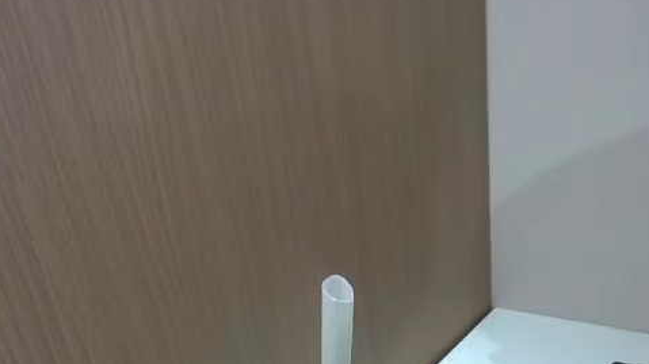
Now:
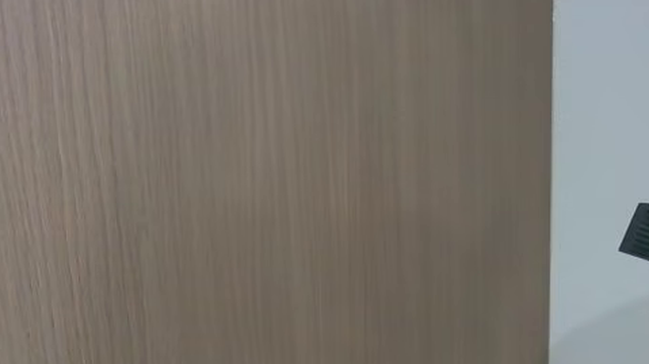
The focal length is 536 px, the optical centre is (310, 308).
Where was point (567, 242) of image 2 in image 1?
[504, 98]
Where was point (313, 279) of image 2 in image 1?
[228, 188]
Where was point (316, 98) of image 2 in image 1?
out of view
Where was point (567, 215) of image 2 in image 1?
[504, 68]
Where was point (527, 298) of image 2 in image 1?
[466, 164]
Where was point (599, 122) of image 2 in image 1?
out of view
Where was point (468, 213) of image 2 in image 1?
[395, 82]
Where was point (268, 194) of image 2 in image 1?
[159, 101]
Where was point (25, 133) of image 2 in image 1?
out of view
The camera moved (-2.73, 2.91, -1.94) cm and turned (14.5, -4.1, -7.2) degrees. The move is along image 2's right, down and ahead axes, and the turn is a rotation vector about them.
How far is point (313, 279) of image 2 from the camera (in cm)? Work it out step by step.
Match in image 1: (228, 188)
Lens distortion: small
Corrected for the turn = (228, 188) rotated by (-14.5, 4.1, 7.2) degrees = (275, 319)
Disparity in y = 319 - 279 = 40 px
Pixels from centre = 319 - 308 = 11 px
Depth = (focal length · move down - pixels from centre · move ahead) / disparity = (536 · 2.91 - 11 · (-1.94)) / 40 = (1559.76 - (-21.34)) / 40 = 1581.1 / 40 = 39.5 cm
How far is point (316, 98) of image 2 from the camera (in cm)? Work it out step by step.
Match in image 1: out of view, so can't triangulate
Estimated depth ≈ 38.9 cm
